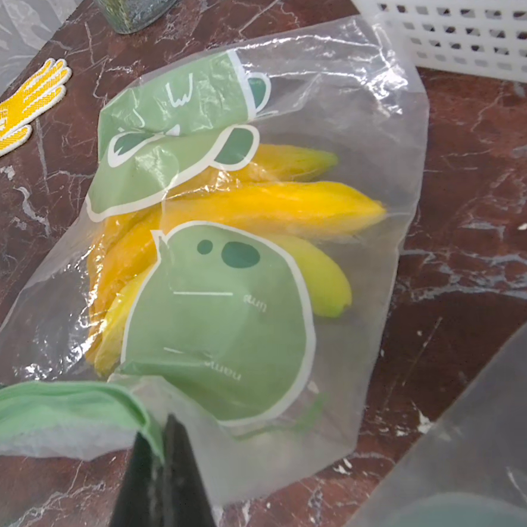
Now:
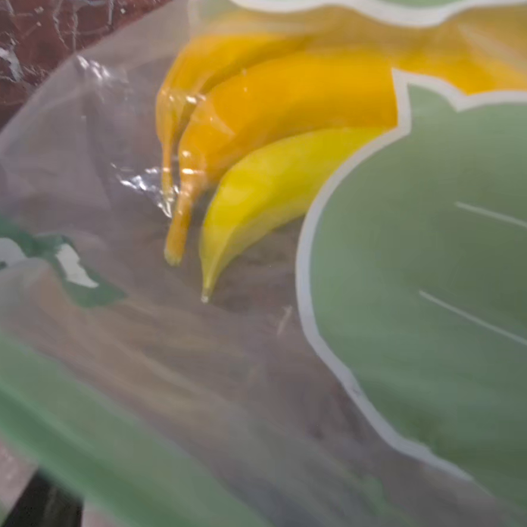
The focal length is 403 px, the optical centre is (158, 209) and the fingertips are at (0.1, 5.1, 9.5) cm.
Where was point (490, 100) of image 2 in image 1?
[172, 233]
